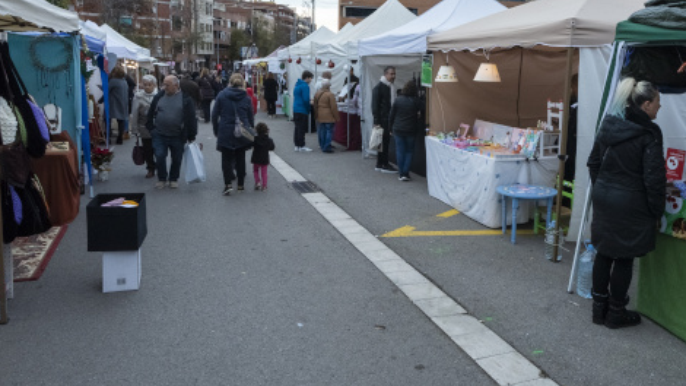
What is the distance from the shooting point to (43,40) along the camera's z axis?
7.82 meters

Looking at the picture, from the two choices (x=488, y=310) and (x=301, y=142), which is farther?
(x=301, y=142)

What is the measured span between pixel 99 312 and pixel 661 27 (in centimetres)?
474

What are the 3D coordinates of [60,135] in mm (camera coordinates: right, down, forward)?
(-3716, -795, 7951)

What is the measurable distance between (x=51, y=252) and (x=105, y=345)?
2.58 meters

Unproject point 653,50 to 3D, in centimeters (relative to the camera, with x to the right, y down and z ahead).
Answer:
(252, -115, 428)

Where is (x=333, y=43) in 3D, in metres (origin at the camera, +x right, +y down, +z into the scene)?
(-0.22, -4.24, 15.79)

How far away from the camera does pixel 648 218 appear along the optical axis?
3793 millimetres

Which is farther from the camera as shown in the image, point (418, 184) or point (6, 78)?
point (418, 184)

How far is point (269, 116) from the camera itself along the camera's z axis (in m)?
22.9

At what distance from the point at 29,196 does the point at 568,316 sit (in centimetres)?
430

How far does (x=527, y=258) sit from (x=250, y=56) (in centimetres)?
3198

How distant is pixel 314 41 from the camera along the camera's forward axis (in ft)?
57.7

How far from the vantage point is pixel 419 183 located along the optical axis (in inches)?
383

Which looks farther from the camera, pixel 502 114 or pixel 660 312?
pixel 502 114

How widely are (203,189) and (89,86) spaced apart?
13.8 ft

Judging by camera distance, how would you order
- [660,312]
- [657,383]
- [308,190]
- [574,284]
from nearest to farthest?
1. [657,383]
2. [660,312]
3. [574,284]
4. [308,190]

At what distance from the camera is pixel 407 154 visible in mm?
9830

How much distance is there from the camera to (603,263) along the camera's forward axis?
4057 millimetres

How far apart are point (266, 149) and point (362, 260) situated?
12.0 feet

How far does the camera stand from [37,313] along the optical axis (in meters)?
4.70

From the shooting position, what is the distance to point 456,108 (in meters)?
9.57

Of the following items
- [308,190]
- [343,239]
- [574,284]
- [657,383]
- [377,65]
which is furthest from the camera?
[377,65]
